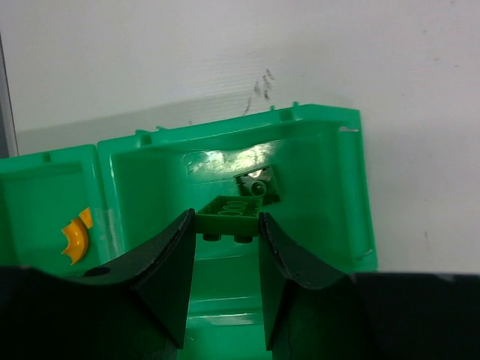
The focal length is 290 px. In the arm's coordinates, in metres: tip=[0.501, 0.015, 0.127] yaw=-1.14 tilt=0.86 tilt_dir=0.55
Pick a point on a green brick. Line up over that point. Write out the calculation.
Green brick: pixel (229, 212)
Spot straight below the gripper: (227, 216)
Error right in the picture: about 0.001 m
Error up in the picture: about 0.002 m
Picture right, in the arm's axes = (cos(yaw), sin(yaw)) = (cos(-1.14), sin(-1.14)) = (0.418, -0.909)
Picture up, in the arm's axes = (-sin(yaw), cos(yaw)) = (0.909, 0.418)
Move = error right * picture right + error up * picture up = 0.001 * (0.418, -0.909) + 0.002 * (0.909, 0.418) = (0.002, 0.000) m
New position = tip + move = (0.501, 0.015) + (0.002, 0.000) = (0.503, 0.015) m
Length of the move = sqrt(0.002^2 + 0.000^2) = 0.002 m
Already lined up (within 0.02 m)? 0.002 < 0.02, so yes
